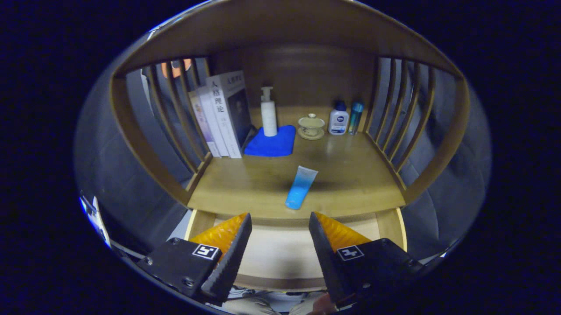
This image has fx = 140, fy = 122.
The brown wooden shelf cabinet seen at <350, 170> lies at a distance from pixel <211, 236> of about 13.2 inches.
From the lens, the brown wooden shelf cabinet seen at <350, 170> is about 12.9 inches away.
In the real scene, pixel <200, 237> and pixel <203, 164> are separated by 12.3 inches, point to point.
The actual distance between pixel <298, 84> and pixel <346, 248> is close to 17.5 inches.
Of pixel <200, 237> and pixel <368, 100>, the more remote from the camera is pixel <368, 100>.
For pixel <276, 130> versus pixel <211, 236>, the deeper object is pixel <276, 130>.
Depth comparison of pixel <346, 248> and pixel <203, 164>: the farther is pixel <203, 164>.
